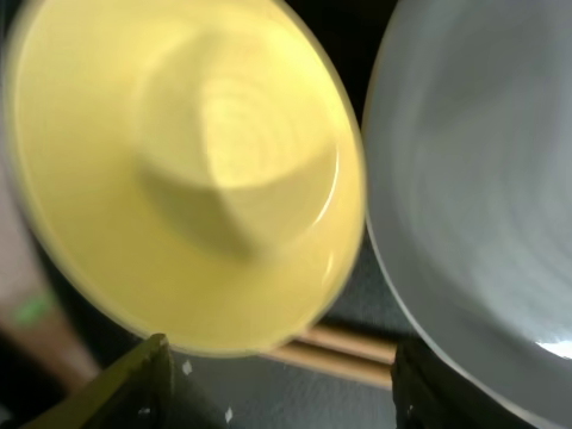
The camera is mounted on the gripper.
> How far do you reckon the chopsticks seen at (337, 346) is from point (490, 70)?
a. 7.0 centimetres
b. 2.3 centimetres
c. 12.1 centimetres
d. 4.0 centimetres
c
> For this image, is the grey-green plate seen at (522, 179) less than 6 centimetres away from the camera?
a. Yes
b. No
b
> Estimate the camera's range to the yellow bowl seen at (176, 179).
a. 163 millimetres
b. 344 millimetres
a
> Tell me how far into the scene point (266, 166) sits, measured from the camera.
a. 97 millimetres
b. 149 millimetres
b
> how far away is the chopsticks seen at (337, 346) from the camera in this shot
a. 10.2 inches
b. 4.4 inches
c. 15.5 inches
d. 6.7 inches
d
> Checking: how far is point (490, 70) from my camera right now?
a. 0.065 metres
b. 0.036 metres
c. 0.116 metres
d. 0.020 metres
c
